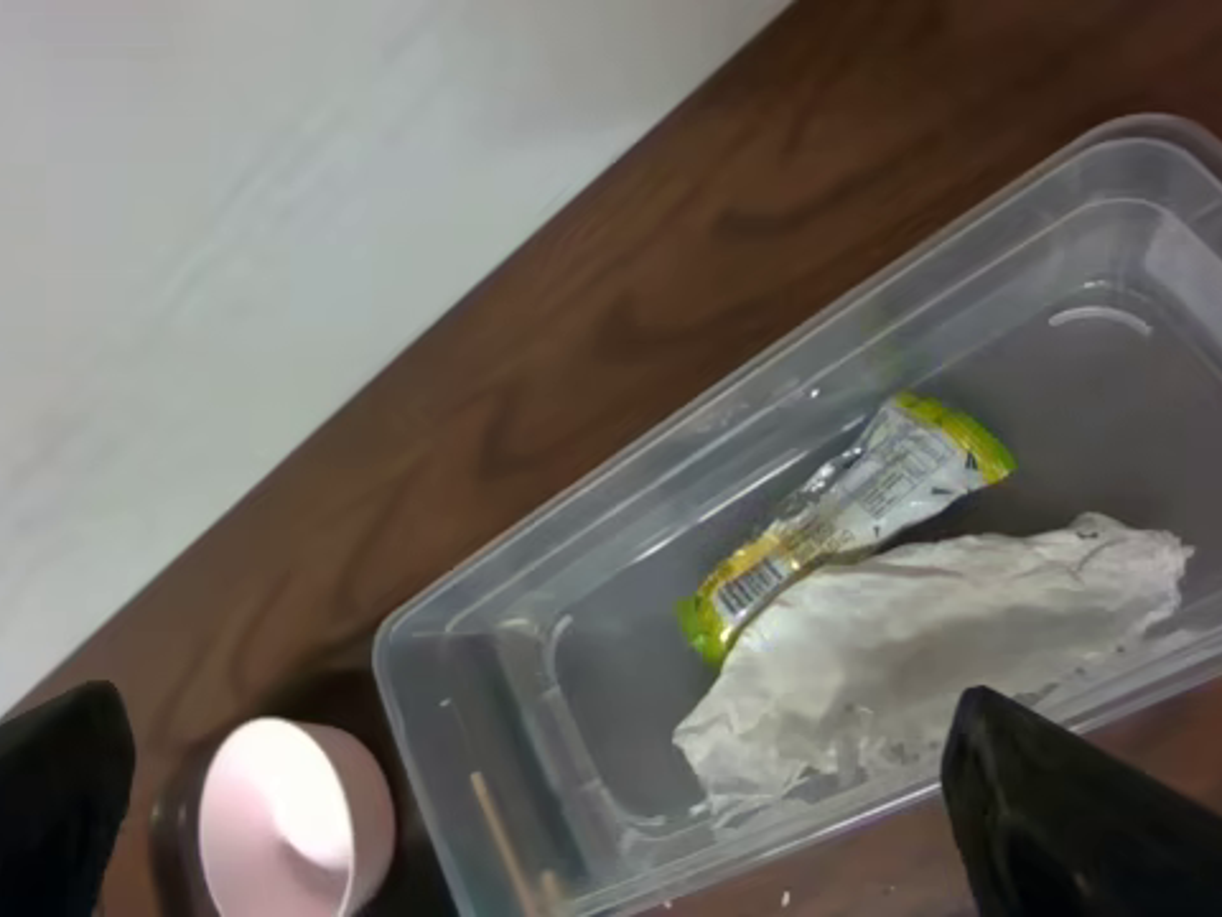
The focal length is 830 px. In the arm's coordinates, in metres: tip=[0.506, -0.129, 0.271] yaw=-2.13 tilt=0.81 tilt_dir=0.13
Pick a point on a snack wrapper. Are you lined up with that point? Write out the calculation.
Snack wrapper: at (927, 457)
Spot straight below the gripper: (906, 648)
Gap right in the image ≈ 0.012 m
Gap up in the image ≈ 0.068 m
Image right, in the arm's axes = (cos(yaw), sin(yaw)) = (cos(-2.13), sin(-2.13)) = (-0.531, -0.848)
Image up, in the arm's axes = (-sin(yaw), cos(yaw)) = (0.848, -0.531)
Move = gap right × image right + gap up × image up = 0.012 × (-0.531, -0.848) + 0.068 × (0.848, -0.531) = (0.051, -0.046) m
Goal = tip + move = (0.506, -0.129) + (0.051, -0.046) = (0.557, -0.175) m
Length of the move = √(0.051² + (-0.046)²) = 0.069 m
Lined up (within 0.02 m)? 0.069 ≥ 0.02, so no
